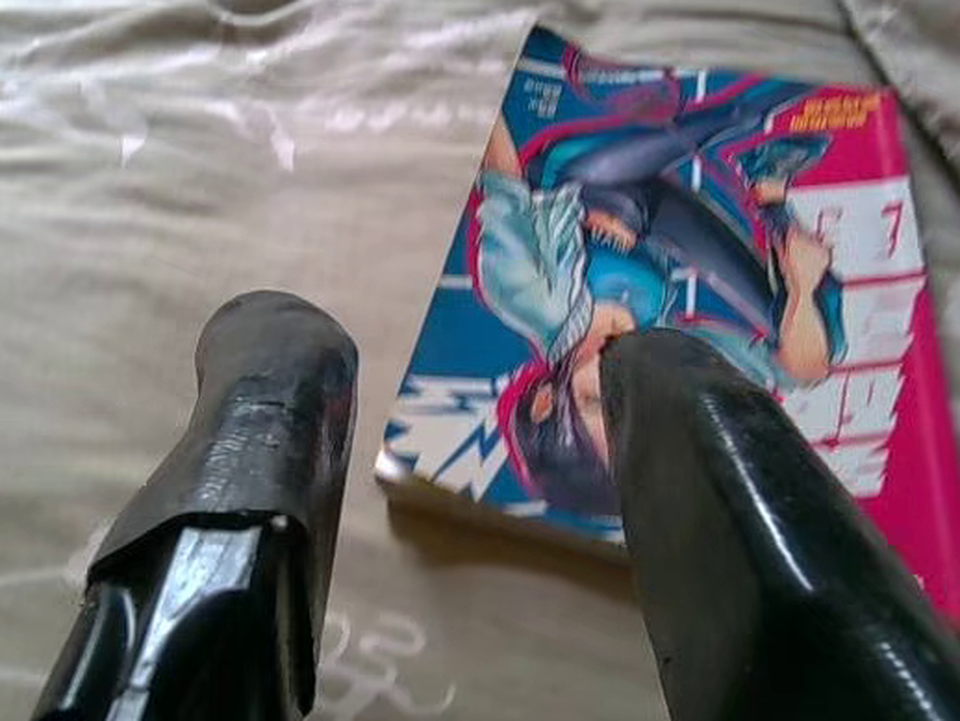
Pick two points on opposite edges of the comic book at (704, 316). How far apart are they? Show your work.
True size ≈ 14.7 cm
Endpoints: (444, 263), (940, 365)
Size in the image = √((940 − 444)² + (365 − 263)²) = 506 px
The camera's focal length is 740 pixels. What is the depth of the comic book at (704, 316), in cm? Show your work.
Depth = focal length × true size ÷ size in the image = 740 × 14.7 ÷ 506 = 21.5 cm
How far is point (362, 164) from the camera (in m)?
0.273
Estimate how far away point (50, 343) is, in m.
0.218
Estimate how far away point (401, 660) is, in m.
0.165
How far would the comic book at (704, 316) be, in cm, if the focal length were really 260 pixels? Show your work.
Depth = focal length × true size ÷ size in the image = 260 × 14.7 ÷ 506 = 7.6 cm
